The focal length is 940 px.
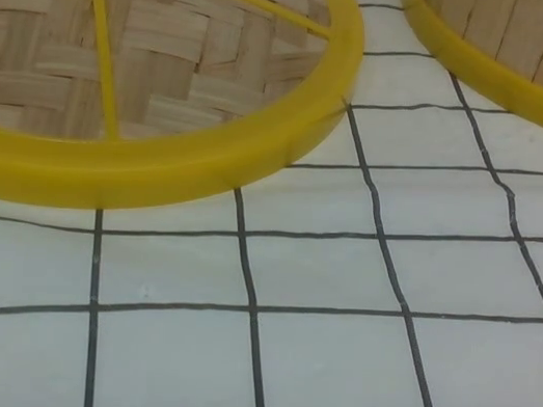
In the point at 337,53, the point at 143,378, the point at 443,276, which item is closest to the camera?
the point at 143,378

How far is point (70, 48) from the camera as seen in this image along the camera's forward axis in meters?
0.34

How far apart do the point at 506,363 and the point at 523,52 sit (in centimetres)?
14.7

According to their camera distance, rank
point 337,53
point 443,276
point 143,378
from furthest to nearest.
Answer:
point 337,53 > point 443,276 > point 143,378

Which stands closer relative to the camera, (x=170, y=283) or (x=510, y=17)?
(x=170, y=283)

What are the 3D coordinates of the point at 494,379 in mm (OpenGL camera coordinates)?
(67, -54, -287)

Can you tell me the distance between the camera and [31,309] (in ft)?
0.93

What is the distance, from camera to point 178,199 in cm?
32.9

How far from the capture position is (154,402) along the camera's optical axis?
0.26 meters

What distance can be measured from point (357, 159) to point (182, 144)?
74 millimetres

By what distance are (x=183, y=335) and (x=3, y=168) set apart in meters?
0.09

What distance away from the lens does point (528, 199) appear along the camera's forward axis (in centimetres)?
35.7

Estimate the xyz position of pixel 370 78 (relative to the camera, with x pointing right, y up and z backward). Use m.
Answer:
(0.041, 0.053, -0.408)

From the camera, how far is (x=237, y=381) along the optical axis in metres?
0.27

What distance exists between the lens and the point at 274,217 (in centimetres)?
33.1

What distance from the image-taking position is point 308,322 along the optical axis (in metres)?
0.29

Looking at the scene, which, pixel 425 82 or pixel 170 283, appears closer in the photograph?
pixel 170 283

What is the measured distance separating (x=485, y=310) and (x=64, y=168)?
0.480 feet

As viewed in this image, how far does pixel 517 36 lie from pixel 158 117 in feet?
0.49

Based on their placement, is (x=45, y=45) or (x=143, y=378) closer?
(x=143, y=378)

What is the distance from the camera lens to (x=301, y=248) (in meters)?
0.32

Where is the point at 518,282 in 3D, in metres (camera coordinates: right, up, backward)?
(0.083, -0.027, -0.322)

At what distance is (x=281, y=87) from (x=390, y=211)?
6.3cm
